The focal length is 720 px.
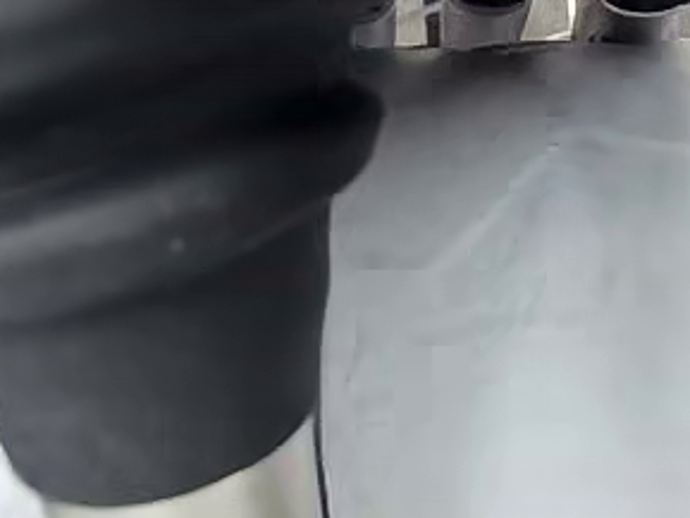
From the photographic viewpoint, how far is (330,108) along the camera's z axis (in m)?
0.064

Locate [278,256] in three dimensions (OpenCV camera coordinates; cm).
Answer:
(-0.6, 0.0, 6.3)

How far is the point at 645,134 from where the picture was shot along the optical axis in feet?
0.345

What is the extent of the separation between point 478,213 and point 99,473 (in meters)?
0.063

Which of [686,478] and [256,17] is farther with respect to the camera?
[686,478]

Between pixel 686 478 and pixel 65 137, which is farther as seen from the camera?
pixel 686 478

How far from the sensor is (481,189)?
10.4 cm

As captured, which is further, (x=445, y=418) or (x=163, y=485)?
(x=445, y=418)

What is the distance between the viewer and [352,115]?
67 millimetres

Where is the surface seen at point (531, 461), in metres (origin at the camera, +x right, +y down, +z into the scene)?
(0.027, 0.029, 0.105)

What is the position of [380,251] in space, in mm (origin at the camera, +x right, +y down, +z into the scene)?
(5, -1, 97)

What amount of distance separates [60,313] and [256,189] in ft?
0.060

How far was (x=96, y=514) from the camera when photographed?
0.066 meters

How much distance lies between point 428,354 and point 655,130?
0.148 ft

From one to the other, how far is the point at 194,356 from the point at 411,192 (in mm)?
48

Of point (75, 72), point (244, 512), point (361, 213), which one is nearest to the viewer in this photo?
point (75, 72)

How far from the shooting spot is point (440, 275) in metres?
0.100

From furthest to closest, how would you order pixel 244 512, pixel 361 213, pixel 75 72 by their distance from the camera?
pixel 361 213
pixel 244 512
pixel 75 72

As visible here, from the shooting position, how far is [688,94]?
0.345ft

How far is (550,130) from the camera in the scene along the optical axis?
0.351 ft

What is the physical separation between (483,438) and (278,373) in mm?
46

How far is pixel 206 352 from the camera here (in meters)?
0.061

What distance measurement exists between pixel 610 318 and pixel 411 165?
35mm
